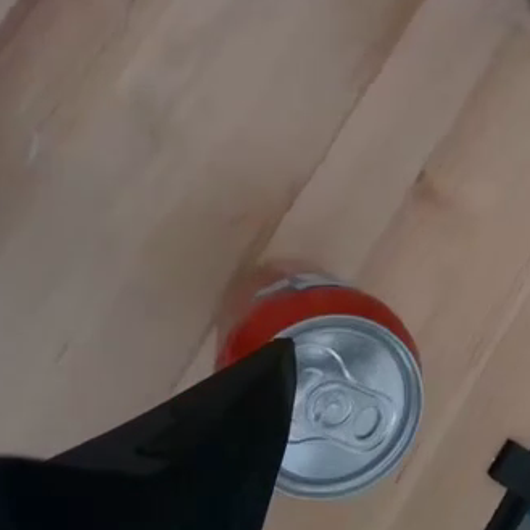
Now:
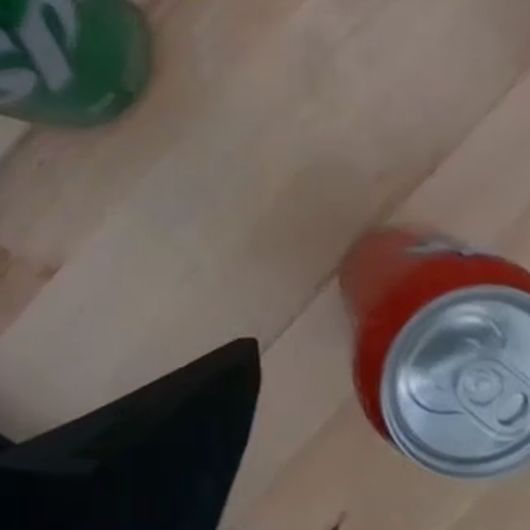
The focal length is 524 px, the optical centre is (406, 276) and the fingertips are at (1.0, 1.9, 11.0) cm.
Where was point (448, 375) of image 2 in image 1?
[298, 406]
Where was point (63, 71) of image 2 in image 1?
out of view
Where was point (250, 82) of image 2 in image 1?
[86, 153]
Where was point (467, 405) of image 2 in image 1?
[323, 429]
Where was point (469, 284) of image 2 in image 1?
[301, 318]
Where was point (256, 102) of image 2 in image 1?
[97, 170]
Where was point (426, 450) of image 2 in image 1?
[295, 479]
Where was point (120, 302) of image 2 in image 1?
out of view
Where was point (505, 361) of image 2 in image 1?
[348, 381]
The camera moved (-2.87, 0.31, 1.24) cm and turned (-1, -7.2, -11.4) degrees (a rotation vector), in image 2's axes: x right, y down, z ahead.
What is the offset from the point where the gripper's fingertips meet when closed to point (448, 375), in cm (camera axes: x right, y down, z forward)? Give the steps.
In image 1: (298, 406)
Lens distortion: small
With the camera's turn undone = (298, 406) rotated by (1, 7.2, 11.4) degrees = (343, 377)
Disparity in x = 343 - 448 = -105 px
Pixels from centre = 343 - 406 = -63 px
Depth = (focal length * move right - pixels from centre * move ahead) / disparity = (524 * (-2.87) - (-63) * 1.24) / (-105) = (-1503.88 - (-78.12)) / (-105) = -1425.76 / (-105) = 13.6 cm
Right of the camera = (x - centre x) * depth / focal length = (448 - 406) * 13.6 / 524 = 1.1 cm
Down from the camera = (y - centre y) * depth / focal length = (375 - 276) * 13.6 / 524 = 2.6 cm
From the fingertips = (right, down, depth) - fingertips = (1.1, 2.6, 13.6) - (1.0, 1.9, 11.0) = (0.1, 0.7, 2.6) cm
Between the fingers? no
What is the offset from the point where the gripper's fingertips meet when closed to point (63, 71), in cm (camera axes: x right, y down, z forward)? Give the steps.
In image 1: out of view, so can't triangulate
Estimated depth ~ 15.4 cm
Right of the camera = (x - centre x) * depth / focal length = (63 - 406) * 15.4 / 524 = -10.1 cm
Down from the camera = (y - centre y) * depth / focal length = (71 - 276) * 15.4 / 524 = -6.0 cm
From the fingertips = (right, down, depth) - fingertips = (-10.1, -6.0, 15.4) - (1.0, 1.9, 11.0) = (-11.1, -7.9, 4.4) cm
Between the fingers? no
